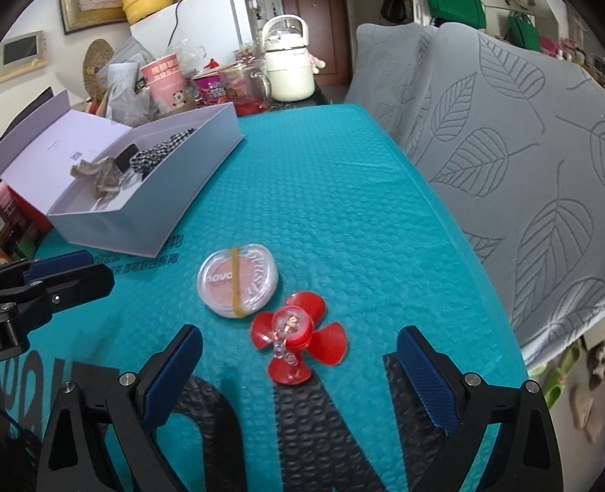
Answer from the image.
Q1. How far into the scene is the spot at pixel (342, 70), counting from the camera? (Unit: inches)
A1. 121.0 inches

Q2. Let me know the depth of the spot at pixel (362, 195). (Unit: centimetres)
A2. 20.1 centimetres

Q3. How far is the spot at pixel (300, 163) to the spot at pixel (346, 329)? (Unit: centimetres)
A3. 17.9 centimetres

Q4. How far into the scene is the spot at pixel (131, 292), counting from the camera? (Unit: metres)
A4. 0.166 metres

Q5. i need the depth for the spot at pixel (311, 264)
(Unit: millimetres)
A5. 165 millimetres

